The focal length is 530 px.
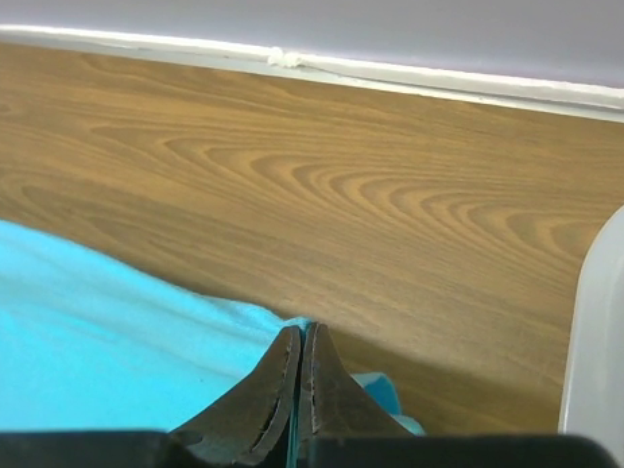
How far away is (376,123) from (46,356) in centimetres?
29.4

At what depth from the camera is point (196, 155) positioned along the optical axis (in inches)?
15.38

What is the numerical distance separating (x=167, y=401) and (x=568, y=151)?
0.269 metres

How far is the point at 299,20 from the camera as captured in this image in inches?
13.92

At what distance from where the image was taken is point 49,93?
0.524m

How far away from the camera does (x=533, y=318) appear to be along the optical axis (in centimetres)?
24.0

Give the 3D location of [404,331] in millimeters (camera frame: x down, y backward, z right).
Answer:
(50, -269, 48)

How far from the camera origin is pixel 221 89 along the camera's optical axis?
401mm

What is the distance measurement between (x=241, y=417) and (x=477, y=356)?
0.190 metres

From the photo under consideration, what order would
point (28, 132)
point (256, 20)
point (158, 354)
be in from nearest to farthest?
point (158, 354), point (256, 20), point (28, 132)

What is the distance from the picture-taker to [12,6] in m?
0.579

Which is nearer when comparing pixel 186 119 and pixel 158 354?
pixel 158 354

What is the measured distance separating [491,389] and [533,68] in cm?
16.8

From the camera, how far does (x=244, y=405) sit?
88 millimetres

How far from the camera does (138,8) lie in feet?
1.475

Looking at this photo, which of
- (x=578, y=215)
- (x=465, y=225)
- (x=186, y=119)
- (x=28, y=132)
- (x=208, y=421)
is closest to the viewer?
(x=208, y=421)

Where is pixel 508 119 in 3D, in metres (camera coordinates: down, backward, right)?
(-0.060, -0.280, 0.103)

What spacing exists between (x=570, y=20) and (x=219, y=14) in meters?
0.244

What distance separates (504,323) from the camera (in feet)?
0.807

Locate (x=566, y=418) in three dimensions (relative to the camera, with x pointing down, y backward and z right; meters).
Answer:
(0.047, -0.131, 0.065)

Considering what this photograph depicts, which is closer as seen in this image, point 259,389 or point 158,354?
point 259,389

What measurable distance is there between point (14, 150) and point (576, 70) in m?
0.491

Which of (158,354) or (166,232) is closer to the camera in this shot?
(158,354)
